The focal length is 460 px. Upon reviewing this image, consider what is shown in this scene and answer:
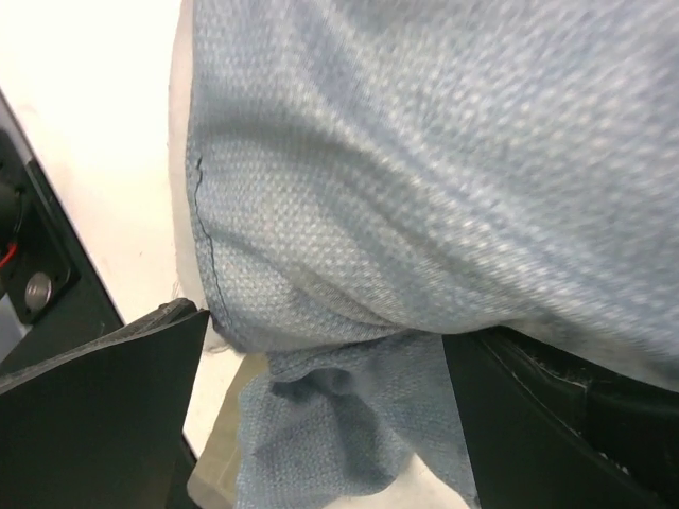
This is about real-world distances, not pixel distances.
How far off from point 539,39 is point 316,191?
48 millimetres

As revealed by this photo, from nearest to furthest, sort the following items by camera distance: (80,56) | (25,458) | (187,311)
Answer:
1. (25,458)
2. (187,311)
3. (80,56)

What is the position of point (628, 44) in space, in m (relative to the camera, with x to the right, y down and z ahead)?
(0.041, -0.030, 0.066)

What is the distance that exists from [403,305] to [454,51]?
48mm

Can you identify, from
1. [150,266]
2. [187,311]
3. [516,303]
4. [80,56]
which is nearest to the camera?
[516,303]

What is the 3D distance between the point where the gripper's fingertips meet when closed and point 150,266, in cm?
24.0

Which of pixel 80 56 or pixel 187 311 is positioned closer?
pixel 187 311

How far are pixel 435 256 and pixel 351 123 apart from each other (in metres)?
0.029

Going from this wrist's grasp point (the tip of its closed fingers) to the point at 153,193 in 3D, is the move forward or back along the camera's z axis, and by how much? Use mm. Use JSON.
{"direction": "forward", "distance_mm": 206}

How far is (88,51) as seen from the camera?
41.2 cm

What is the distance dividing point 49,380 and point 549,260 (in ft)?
0.293

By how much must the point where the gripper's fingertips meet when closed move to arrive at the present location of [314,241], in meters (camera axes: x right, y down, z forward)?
(0.001, -0.021, -0.051)

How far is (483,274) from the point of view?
8.1 cm

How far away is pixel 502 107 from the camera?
7.5cm

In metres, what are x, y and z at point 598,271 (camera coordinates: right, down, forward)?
(0.043, 0.003, 0.076)

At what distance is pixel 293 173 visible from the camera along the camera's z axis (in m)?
0.098

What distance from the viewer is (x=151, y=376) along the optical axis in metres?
0.106

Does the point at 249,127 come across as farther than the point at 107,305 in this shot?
No

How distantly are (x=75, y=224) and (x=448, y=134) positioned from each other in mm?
387

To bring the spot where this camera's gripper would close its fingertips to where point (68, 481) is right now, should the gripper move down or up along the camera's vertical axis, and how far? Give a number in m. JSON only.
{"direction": "down", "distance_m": 0.019}

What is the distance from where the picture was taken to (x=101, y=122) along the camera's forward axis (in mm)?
391

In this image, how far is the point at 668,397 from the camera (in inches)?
2.73

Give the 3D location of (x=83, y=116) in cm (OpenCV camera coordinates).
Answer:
(-22.7, -12.3, 40.1)

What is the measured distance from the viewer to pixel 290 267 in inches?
4.06

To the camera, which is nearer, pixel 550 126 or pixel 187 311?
pixel 550 126

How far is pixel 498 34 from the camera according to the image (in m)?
0.073

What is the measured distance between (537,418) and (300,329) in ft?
0.180
